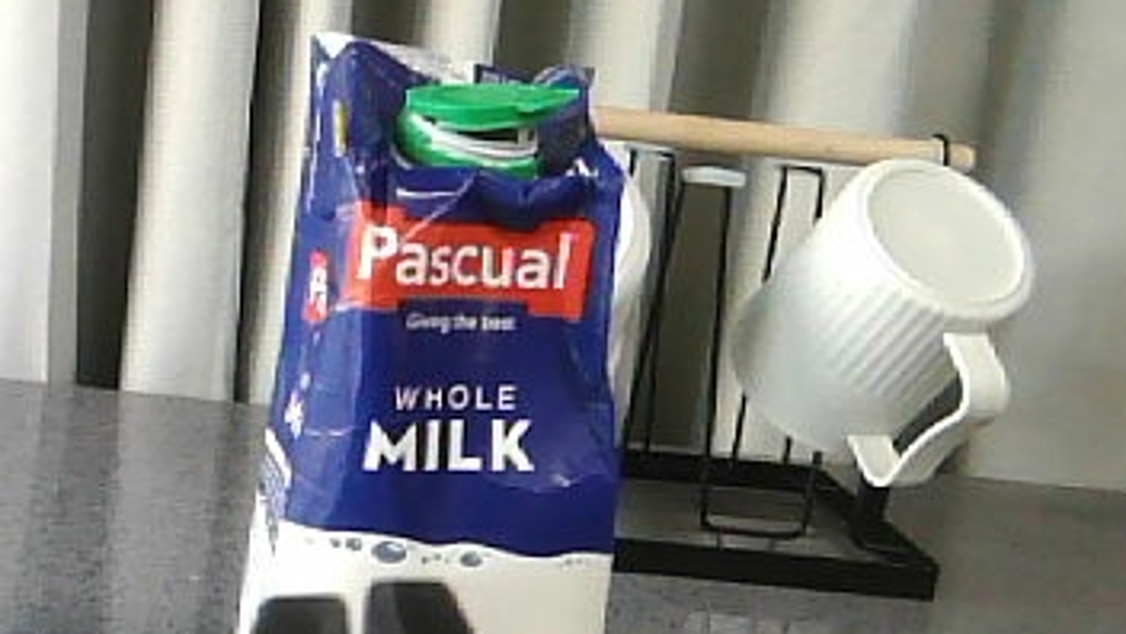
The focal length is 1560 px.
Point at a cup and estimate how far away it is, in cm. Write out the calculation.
Location: (874, 315)
Opposite edges: (797, 441), (1002, 208)
Apparent size = √((1002 - 797)² + (441 - 208)²) = 310 px
Real size ≈ 11.8 cm
Depth = focal length · real size / apparent size = 1560 · 11.8 / 310 = 59.4 cm
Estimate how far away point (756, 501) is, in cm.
71.5
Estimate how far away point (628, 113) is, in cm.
64.1
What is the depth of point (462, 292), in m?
0.300
